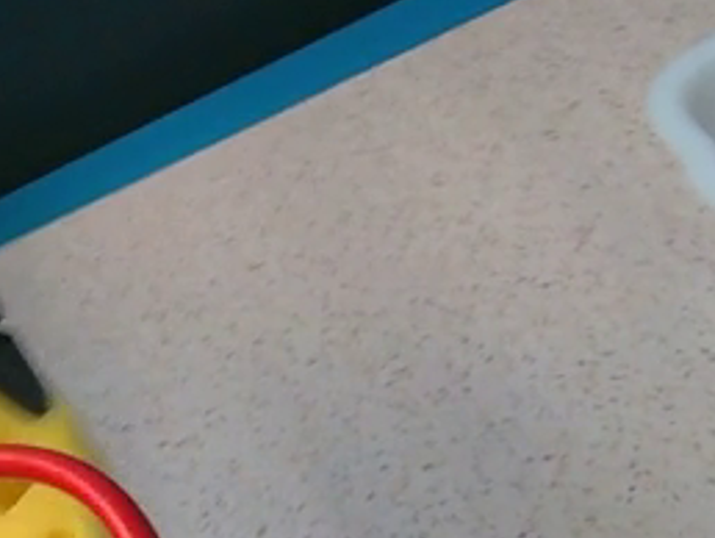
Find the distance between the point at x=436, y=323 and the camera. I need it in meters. About 0.525 meters
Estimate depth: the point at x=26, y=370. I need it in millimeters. About 162 millimeters
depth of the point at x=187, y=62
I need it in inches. About 29.2 inches
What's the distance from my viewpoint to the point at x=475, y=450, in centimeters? About 46.4 centimeters
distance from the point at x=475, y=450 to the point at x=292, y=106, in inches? About 12.7 inches
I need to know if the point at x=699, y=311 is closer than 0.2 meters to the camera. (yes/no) No
